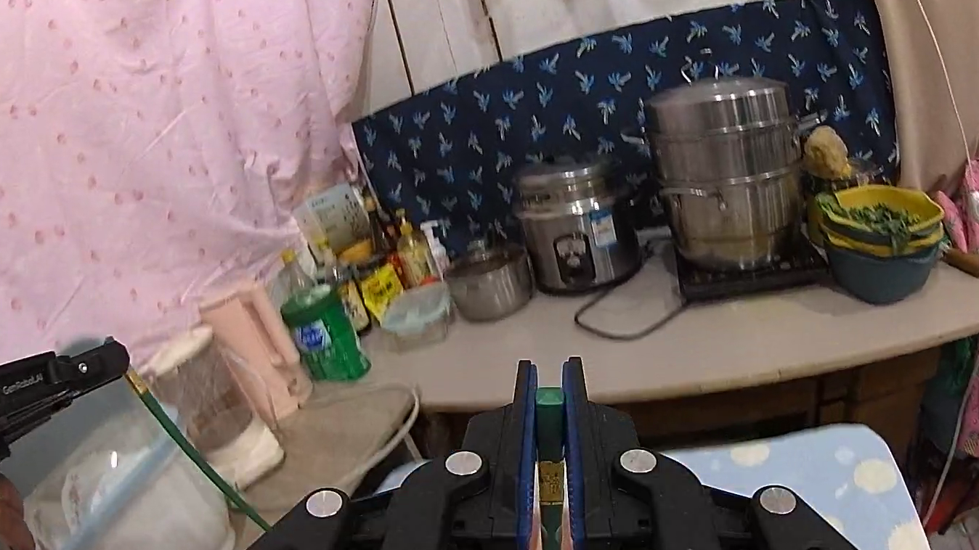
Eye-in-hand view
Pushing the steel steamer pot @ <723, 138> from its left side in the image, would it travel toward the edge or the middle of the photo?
The edge
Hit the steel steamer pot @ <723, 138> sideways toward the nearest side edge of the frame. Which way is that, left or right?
Right
